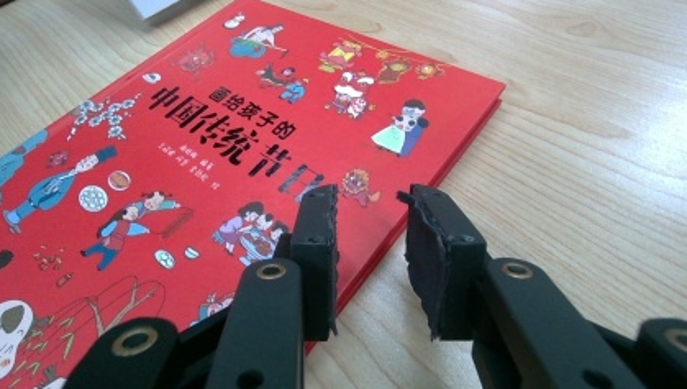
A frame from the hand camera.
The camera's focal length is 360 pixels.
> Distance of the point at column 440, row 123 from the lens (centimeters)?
14.6 cm.
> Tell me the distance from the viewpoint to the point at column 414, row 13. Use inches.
8.3 in.
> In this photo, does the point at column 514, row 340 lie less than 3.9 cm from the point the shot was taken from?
No.
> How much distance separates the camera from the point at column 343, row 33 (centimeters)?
19.0 cm.
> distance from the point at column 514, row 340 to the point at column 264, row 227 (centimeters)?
9.3 cm.
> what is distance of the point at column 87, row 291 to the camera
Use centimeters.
12.4 cm.
